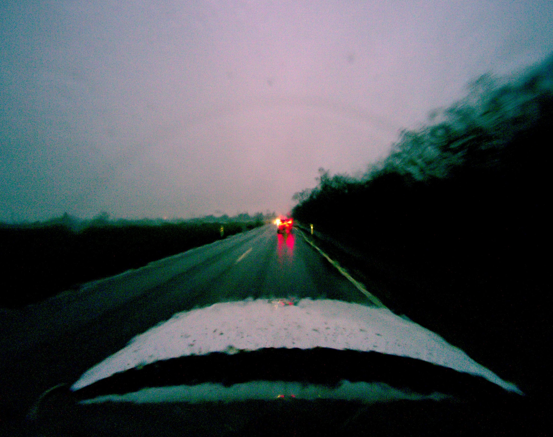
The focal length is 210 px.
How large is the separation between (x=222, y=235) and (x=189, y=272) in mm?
14528

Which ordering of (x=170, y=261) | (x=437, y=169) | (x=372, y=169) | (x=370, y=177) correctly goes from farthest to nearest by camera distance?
(x=372, y=169)
(x=370, y=177)
(x=437, y=169)
(x=170, y=261)

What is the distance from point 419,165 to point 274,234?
15.3 metres

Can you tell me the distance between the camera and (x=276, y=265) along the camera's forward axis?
706 centimetres

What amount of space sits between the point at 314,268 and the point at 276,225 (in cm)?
1751

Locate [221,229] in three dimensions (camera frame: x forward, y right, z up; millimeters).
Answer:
(20888, -5376, -1094)

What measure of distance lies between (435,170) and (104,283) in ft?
47.0

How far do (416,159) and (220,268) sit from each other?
36.7 feet

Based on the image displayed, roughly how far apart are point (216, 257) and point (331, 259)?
4.71 metres

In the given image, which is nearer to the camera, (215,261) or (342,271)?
(342,271)

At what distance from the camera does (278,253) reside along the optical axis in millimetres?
9432

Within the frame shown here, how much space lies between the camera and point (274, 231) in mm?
23933

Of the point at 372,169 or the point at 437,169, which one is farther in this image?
the point at 372,169

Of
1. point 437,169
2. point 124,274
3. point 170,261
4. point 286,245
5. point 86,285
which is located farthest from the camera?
point 286,245

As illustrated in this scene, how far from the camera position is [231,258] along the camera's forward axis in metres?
8.23

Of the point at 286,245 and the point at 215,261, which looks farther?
the point at 286,245

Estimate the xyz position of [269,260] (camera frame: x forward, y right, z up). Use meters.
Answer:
(7.94, -0.24, -1.54)

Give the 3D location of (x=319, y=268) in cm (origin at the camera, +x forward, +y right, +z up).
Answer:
(641, 130, -149)

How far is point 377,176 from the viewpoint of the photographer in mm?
18023

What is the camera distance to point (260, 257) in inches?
337

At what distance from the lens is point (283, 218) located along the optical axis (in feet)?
78.8

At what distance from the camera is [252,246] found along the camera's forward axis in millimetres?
11586

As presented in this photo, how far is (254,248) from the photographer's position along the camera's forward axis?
36.9 ft
